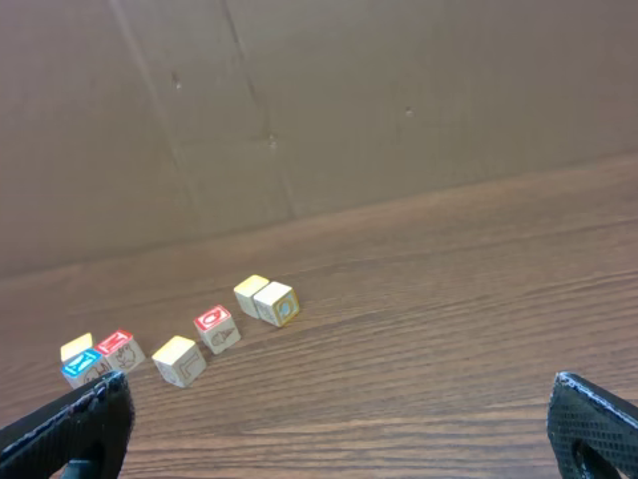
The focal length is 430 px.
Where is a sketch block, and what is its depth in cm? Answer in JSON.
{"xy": [180, 363], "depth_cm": 38.1}
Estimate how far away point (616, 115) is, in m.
0.55
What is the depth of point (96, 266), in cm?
69.8
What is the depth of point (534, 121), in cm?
56.1
